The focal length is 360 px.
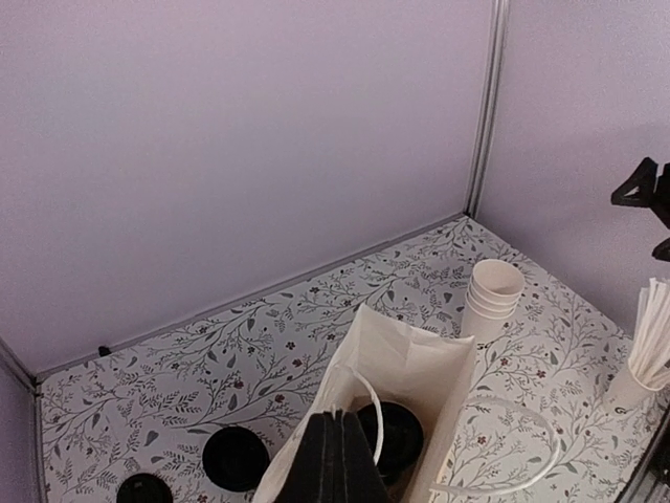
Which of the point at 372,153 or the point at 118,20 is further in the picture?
the point at 372,153

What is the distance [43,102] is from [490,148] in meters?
0.965

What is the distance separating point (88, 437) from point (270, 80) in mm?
663

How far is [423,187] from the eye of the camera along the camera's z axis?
2.751 feet

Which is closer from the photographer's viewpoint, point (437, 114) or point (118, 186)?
point (118, 186)

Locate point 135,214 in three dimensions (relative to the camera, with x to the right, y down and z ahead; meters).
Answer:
(-0.317, -0.052, 0.516)

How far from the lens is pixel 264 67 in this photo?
0.504 m

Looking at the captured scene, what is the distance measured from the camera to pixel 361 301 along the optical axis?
0.698 meters

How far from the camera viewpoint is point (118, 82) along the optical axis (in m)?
0.402

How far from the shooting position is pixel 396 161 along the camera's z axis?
0.750m

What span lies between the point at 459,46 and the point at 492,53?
0.119 m

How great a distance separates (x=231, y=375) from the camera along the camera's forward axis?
56.1 centimetres

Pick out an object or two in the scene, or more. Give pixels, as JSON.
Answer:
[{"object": "takeout coffee", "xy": [395, 429]}]

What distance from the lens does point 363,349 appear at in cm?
34.7

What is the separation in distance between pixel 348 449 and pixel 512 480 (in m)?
0.506

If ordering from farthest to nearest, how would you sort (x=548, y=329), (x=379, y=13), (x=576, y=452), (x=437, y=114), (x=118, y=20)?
(x=437, y=114) > (x=548, y=329) > (x=379, y=13) > (x=576, y=452) > (x=118, y=20)

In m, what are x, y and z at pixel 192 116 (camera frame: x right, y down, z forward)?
(-0.212, -0.196, 0.489)

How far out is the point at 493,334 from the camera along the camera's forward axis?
543 mm
